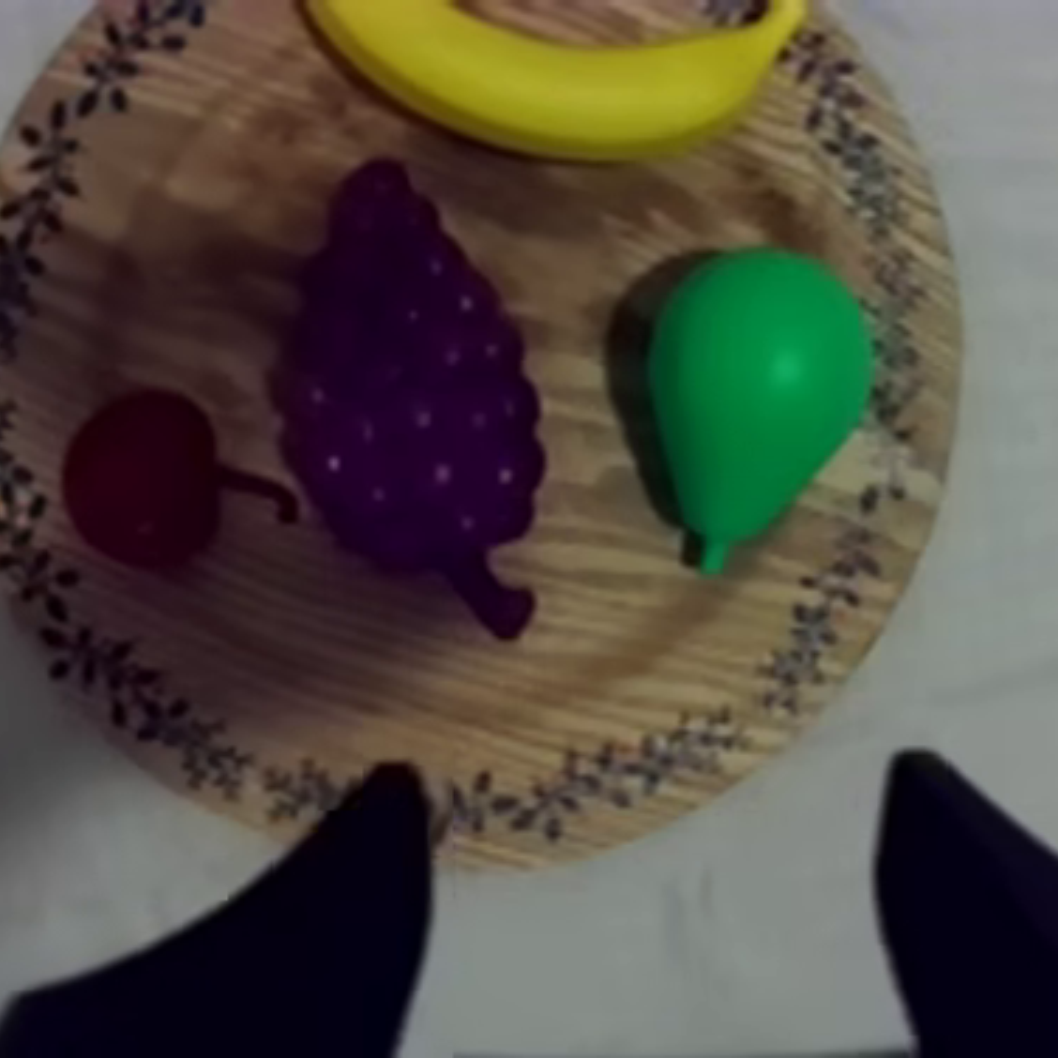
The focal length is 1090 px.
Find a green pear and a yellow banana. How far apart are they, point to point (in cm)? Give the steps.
Green pear: at (758, 367), depth ≈ 28.7 cm
Yellow banana: at (558, 74), depth ≈ 28.7 cm
Difference in the image plane ≈ 10.1 cm
Depth difference = 28.7 - 28.7 = 0.0 cm
Total distance = √(difference in the image plane² + depth difference²) = √(10.1² + 0.0²) = 10.1 cm
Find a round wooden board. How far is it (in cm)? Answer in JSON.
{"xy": [558, 648], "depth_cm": 34.7}
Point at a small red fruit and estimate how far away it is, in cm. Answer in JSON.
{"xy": [139, 479], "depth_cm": 27.2}
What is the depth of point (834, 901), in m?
0.386
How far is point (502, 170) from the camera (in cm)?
32.2
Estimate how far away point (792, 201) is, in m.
0.337
